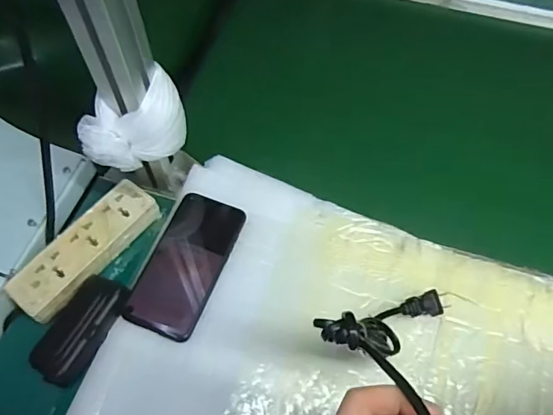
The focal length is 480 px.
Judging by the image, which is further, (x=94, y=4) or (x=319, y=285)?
(x=319, y=285)

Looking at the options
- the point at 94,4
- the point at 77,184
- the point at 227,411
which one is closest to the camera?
the point at 94,4

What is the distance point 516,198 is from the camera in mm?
767

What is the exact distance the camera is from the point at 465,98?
0.801m

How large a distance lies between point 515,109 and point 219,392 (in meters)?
0.627

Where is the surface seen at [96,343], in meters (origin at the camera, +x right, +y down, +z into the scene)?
(-0.176, 0.133, 0.466)

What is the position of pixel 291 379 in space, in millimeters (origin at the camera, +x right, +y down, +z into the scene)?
(14, 165, 459)

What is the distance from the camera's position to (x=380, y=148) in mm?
860

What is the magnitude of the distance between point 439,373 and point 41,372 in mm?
381

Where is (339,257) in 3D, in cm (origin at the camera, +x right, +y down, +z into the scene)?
(6.7, 5.3, 51.6)

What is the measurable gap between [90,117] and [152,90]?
0.214 feet

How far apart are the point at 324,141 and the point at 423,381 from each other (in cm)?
50.6

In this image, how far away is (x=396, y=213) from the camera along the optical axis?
844 mm

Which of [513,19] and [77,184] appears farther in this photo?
[513,19]

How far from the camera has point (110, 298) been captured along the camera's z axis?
48.3 centimetres

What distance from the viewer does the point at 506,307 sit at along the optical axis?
0.498m

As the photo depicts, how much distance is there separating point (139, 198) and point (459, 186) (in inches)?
21.20

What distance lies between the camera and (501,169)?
779mm

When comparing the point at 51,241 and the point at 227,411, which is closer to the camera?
the point at 227,411

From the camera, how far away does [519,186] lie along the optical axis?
2.510 ft

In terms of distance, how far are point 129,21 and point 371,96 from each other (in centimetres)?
56.5

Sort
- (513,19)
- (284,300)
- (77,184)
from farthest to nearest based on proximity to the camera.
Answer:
1. (513,19)
2. (77,184)
3. (284,300)

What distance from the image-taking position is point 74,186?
1.807ft
